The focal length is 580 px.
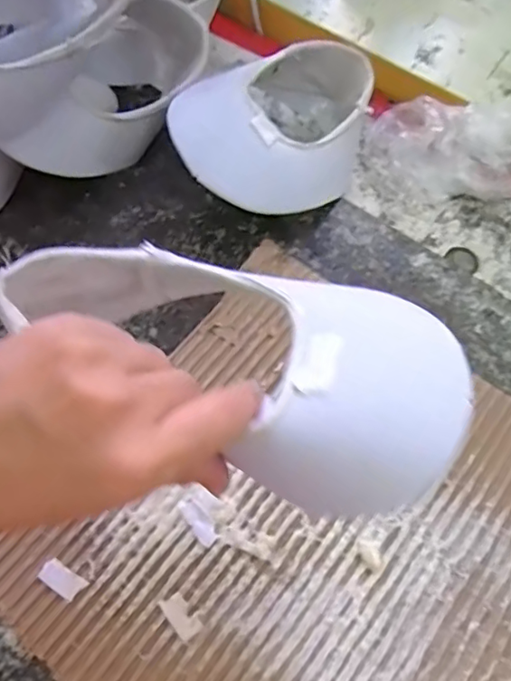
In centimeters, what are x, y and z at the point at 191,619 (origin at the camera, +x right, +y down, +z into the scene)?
(-3.3, 14.6, 30.1)

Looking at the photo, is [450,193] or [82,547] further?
[450,193]

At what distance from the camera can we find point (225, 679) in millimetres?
290

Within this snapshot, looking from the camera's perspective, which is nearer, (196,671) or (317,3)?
(196,671)

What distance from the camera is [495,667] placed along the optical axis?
0.951 feet

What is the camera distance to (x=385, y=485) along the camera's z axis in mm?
215

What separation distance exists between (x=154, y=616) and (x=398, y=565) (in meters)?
0.132

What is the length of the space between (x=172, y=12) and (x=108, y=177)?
0.127 meters

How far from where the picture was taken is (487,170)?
0.445m

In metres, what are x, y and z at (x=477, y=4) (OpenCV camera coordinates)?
(0.202, -0.305, 0.535)

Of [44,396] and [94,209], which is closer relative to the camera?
[44,396]

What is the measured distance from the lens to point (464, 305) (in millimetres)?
389

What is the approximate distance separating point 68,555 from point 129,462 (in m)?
0.183

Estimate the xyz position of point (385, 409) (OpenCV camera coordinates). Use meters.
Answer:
(0.048, 0.025, 0.215)

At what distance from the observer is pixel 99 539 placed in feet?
1.048

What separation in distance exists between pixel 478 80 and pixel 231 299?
0.298m

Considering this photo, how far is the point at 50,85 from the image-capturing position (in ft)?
1.257

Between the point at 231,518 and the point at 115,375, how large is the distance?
0.173 metres

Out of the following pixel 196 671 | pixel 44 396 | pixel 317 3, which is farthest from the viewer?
pixel 317 3

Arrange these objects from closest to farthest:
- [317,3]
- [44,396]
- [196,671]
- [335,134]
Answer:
[44,396]
[196,671]
[335,134]
[317,3]

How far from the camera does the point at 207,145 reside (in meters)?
0.385

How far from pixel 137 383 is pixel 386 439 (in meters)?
0.094

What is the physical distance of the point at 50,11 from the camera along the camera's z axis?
0.431m
